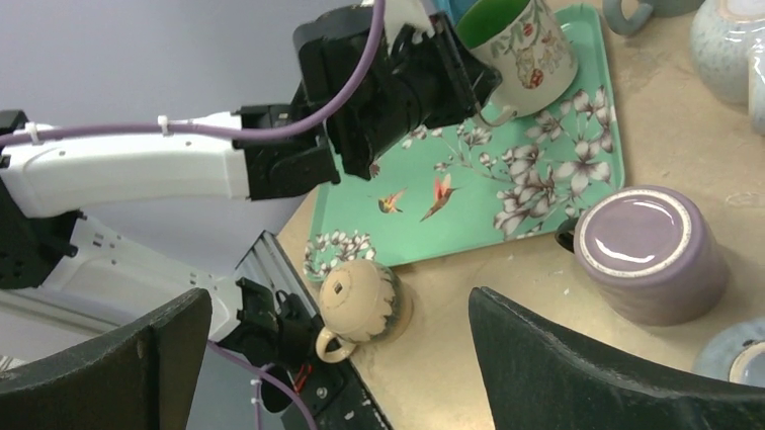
Would lifting the purple mug straight up in the picture leave it on the right side of the image?
Yes.
If the photo were cut along a vertical line running between the handle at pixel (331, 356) and the purple mug, which piece would hold the purple mug, the right or left one?
Right.
Towing the purple mug and the handle away from the lens together, is the handle the trailing one?
No.
Rotate this image 180 degrees: would the handle then appear higher than the purple mug?
Yes.
